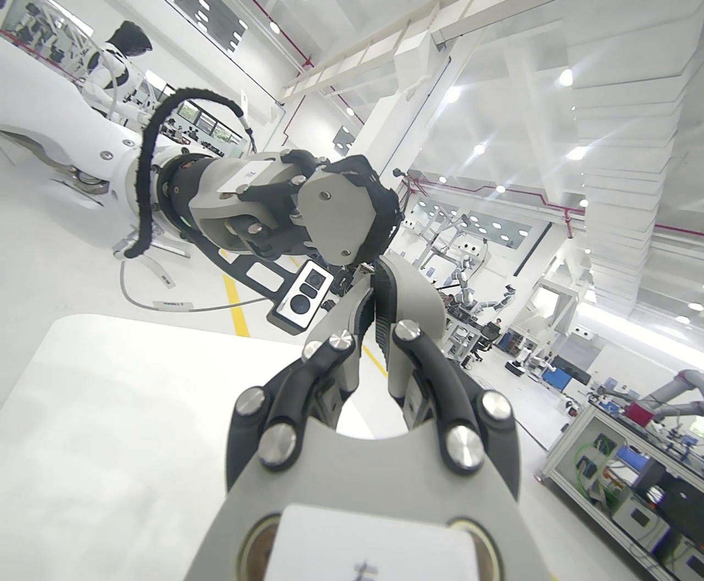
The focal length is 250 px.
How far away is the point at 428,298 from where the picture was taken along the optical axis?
0.100 m

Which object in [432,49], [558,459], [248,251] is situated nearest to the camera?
[248,251]

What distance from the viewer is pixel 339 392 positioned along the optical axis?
0.085m

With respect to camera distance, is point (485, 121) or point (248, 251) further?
point (485, 121)

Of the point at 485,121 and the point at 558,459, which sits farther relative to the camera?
the point at 485,121

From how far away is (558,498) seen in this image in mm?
2296

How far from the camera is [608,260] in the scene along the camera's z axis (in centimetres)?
636.3

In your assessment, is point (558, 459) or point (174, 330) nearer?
point (174, 330)

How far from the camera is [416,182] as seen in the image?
299.17 inches

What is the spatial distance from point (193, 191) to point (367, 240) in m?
0.122

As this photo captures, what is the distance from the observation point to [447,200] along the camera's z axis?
298.42 inches

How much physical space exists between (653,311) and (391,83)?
8.902 m

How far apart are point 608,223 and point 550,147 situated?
2.210 m

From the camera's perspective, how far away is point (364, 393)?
210.6cm

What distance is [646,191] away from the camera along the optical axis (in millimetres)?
4472

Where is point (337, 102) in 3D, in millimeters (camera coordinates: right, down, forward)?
(-1027, -4928, 7103)

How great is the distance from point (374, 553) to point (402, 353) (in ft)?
0.151

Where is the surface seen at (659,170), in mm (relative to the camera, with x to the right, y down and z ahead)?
(4807, -1697, 4097)

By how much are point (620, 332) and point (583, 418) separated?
20.222 ft

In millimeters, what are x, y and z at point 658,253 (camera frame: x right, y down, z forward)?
(6608, -431, 5666)

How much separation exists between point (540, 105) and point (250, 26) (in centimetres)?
748.1

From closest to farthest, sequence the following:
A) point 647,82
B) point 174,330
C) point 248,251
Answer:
point 248,251
point 174,330
point 647,82

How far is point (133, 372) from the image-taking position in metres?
0.420
